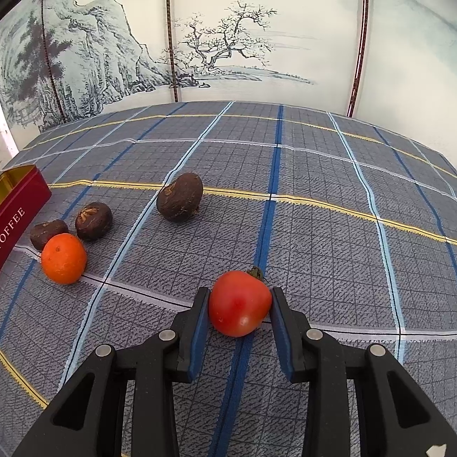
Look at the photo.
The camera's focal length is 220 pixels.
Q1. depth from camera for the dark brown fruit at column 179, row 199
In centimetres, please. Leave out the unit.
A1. 15.1

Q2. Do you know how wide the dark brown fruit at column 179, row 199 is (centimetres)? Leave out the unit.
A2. 3.8

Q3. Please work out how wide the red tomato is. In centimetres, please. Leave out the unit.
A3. 2.9

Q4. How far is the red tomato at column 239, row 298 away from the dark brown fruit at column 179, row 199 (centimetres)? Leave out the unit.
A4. 8.9

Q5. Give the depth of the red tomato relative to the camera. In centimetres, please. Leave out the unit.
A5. 9.8

